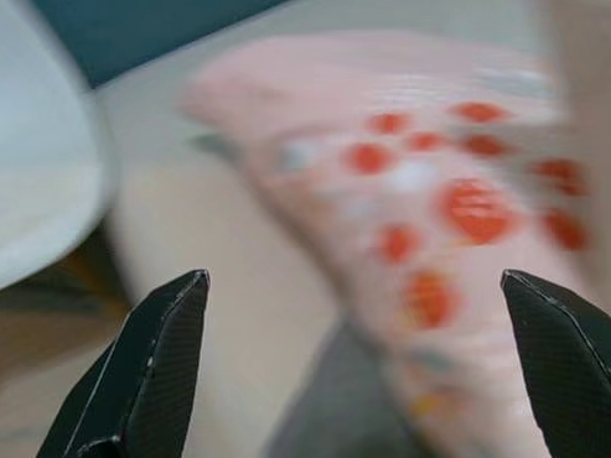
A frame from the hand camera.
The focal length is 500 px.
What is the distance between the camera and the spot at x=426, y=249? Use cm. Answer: 25.9 centimeters
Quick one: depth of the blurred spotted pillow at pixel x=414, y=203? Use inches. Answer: 11.0 inches
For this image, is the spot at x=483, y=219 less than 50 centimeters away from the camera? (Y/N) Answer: Y
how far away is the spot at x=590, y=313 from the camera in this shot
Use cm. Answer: 8.8 centimeters
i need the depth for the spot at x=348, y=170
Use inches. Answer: 12.8 inches
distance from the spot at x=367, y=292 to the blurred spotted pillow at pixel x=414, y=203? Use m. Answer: 0.057 meters
